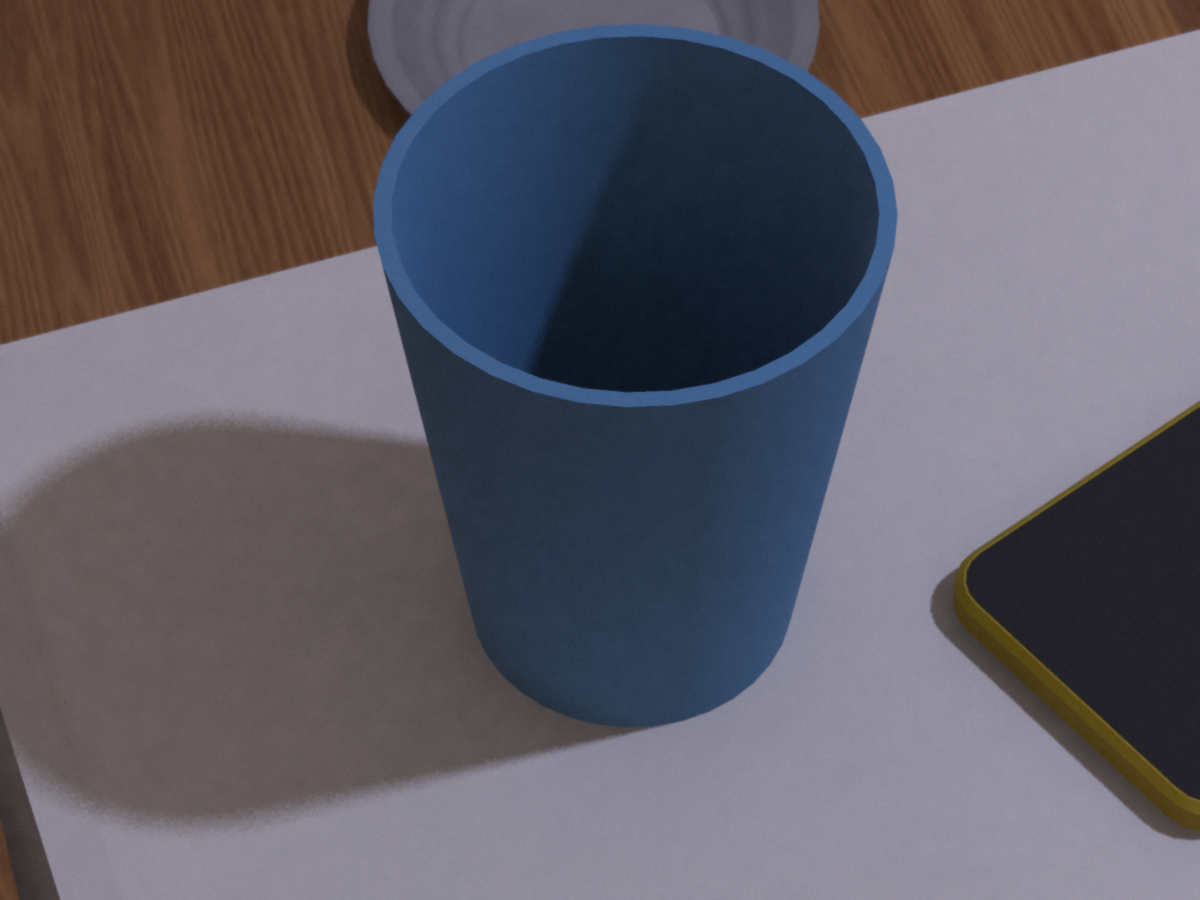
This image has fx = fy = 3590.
Question: Please verify whether the lens is less than 100 in from point (448, 74).
Answer: Yes.

Question: Point (1101, 786) or point (1057, 171), farther from camera?
Answer: Point (1057, 171).

Question: please estimate depth for the cup located at (634, 281)
Answer: About 25.8 in.

Question: Which one is deeper in the image, point (806, 9) or point (369, 408)?
Answer: Point (806, 9).

